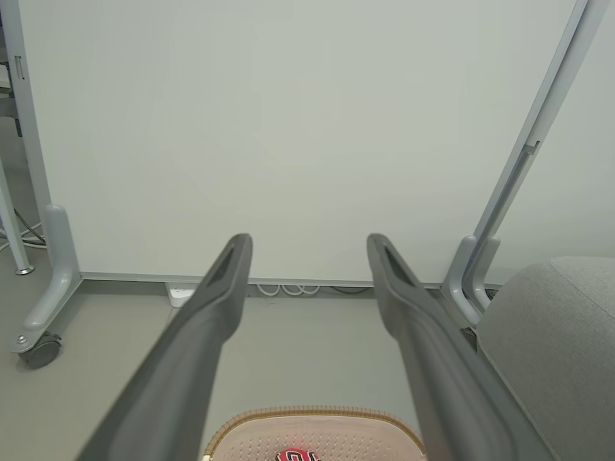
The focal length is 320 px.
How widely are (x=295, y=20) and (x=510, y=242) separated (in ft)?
2.55

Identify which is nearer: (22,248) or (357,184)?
(357,184)

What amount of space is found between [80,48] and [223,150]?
0.27 metres

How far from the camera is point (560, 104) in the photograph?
0.64m

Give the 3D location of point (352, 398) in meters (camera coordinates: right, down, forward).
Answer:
(0.090, 0.336, 0.626)

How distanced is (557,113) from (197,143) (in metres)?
0.78

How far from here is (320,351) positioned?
71.7cm

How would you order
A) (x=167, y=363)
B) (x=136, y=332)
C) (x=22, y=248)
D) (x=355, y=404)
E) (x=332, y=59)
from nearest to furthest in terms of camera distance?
(x=167, y=363) → (x=332, y=59) → (x=355, y=404) → (x=136, y=332) → (x=22, y=248)

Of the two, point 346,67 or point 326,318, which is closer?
point 346,67

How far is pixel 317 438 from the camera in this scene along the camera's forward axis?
459 millimetres

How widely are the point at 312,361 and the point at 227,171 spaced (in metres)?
0.44

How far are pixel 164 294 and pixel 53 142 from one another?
41.0cm

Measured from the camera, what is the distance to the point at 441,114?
624mm

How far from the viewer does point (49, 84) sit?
51.3 cm

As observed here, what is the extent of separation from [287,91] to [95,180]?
0.41m

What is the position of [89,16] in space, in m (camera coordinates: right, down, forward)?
(-0.341, -0.334, 0.473)

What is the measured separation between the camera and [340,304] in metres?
0.86

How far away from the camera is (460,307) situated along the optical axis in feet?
2.70

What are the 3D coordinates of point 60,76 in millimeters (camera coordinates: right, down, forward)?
(-410, -256, 509)

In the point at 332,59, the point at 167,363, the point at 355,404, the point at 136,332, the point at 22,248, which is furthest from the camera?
the point at 22,248

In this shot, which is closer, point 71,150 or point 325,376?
point 71,150

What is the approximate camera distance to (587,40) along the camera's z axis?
1.889 ft

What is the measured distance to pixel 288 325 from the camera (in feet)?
2.53
